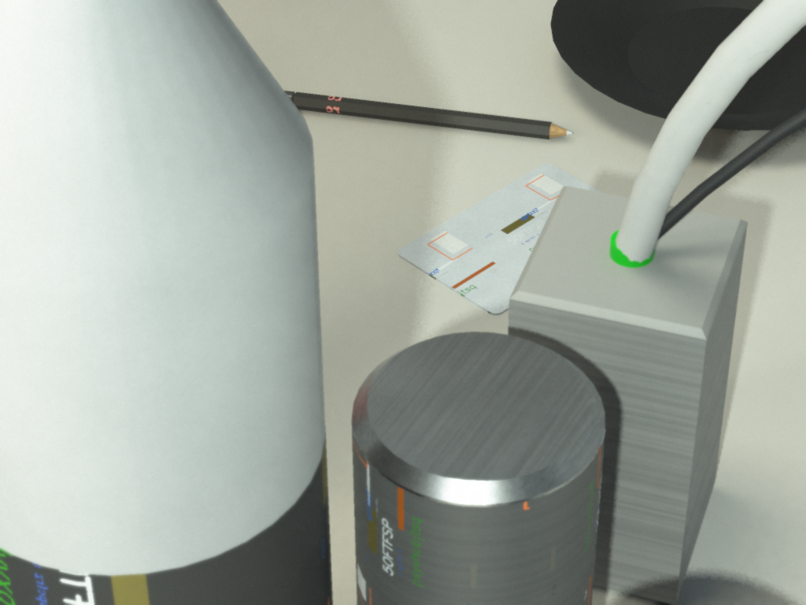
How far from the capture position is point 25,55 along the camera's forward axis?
0.373 m

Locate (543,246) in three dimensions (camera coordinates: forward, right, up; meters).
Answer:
(0.588, 0.041, 0.017)

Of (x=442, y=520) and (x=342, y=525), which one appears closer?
(x=442, y=520)

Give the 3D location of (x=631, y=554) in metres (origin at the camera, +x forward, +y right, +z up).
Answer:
(0.619, 0.071, -0.078)

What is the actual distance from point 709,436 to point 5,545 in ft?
0.854

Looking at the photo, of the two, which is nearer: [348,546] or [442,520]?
[442,520]

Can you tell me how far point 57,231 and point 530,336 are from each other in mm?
226

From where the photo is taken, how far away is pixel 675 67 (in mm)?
863

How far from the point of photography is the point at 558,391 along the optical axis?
0.523 m

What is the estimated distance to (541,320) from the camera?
573 mm

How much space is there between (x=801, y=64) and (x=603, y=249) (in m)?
0.312

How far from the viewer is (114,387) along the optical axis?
39.6cm

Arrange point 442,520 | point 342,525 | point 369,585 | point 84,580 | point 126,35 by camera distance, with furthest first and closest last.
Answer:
1. point 342,525
2. point 369,585
3. point 442,520
4. point 84,580
5. point 126,35

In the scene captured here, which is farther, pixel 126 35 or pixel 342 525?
pixel 342 525

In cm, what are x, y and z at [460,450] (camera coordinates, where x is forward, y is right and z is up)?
(50.6, 1.4, -3.7)

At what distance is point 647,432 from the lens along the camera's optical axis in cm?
58.6

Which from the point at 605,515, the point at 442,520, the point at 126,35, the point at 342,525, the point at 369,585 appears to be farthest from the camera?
the point at 342,525

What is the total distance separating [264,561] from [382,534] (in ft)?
0.262

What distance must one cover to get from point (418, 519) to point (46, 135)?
0.172 meters

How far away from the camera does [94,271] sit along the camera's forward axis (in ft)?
1.245

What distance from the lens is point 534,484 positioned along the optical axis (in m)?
0.500

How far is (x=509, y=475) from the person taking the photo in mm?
499

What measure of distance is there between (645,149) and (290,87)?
0.510 feet
